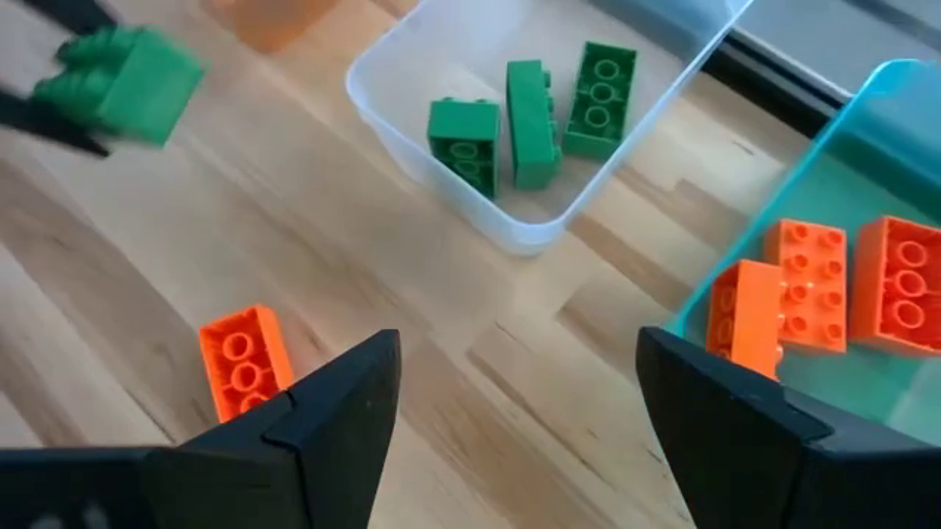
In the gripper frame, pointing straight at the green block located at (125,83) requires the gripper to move up.
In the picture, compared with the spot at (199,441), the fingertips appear higher.
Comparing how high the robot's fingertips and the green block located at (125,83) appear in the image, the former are lower.
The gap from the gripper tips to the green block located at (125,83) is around 17 centimetres.
